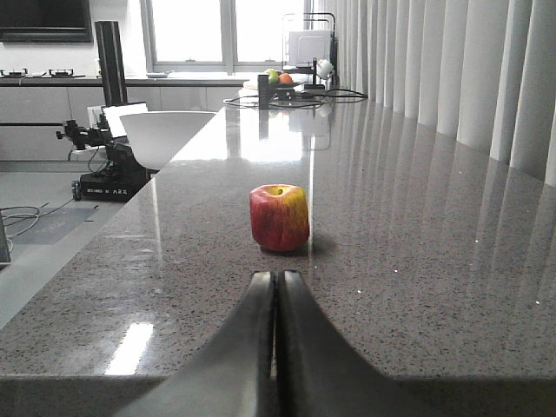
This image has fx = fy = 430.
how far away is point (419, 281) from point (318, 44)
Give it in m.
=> 3.16
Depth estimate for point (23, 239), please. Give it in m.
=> 2.74
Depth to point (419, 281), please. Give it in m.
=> 0.41
